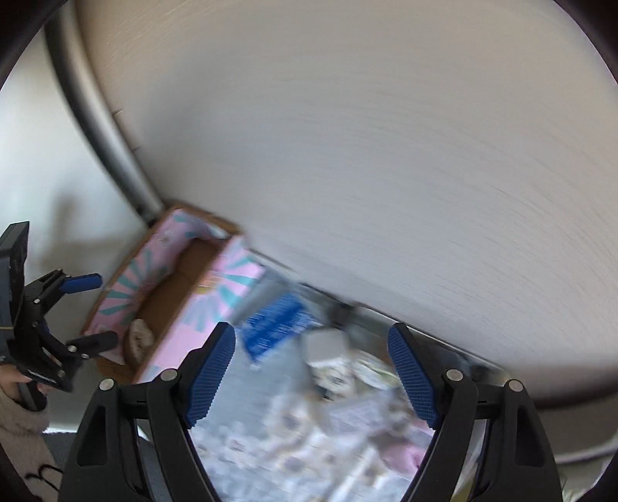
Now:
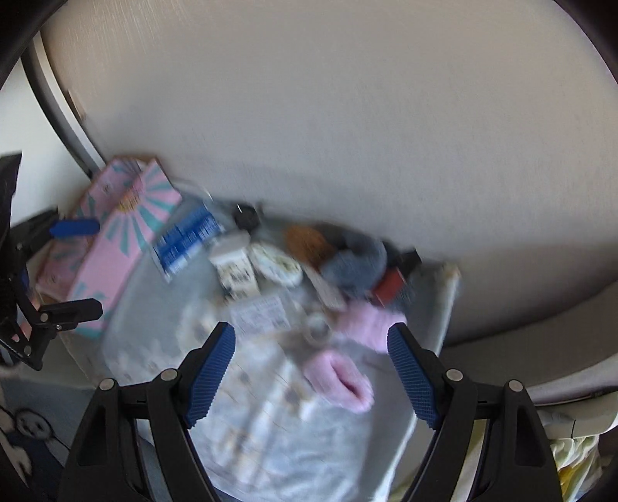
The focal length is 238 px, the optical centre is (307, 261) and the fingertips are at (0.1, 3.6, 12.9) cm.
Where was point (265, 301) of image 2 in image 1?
[362, 405]
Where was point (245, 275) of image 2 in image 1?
[343, 379]
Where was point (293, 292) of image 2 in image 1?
[384, 395]
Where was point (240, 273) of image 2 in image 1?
[338, 376]
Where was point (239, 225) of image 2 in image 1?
[334, 323]
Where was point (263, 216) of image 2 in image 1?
[361, 317]
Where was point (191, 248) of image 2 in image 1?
[282, 340]
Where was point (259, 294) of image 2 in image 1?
[356, 397]
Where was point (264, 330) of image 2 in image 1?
[360, 429]
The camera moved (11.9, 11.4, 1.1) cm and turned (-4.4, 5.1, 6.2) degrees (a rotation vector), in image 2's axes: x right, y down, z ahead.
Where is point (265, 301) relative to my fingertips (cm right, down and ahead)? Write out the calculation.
Same point in image 1: (362, 405)
Lens distortion: too large to triangulate
Depth ≈ 28.5 cm
Right of the camera = (x − centre x) × depth ÷ focal length = (265 − 307) × 28.5 ÷ 238 = -5.0 cm
Down from the camera = (y − centre y) × depth ÷ focal length = (301 − 261) × 28.5 ÷ 238 = 4.8 cm
Offset = (right, down, depth) − fingertips = (-5.0, 4.8, 28.5) − (0.1, 3.6, 12.9) = (-5.1, 1.2, 15.6) cm
Between the fingers? no
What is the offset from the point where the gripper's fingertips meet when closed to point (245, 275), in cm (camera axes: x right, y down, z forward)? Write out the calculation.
Same point in image 1: (343, 379)
Lens distortion: too large to triangulate
Depth ≈ 29.1 cm
Right of the camera ≈ -7.8 cm
Down from the camera ≈ 1.8 cm
Offset = (right, down, depth) − fingertips = (-7.8, 1.8, 29.1) − (0.1, 3.6, 12.9) = (-7.9, -1.8, 16.2) cm
Between the fingers? no
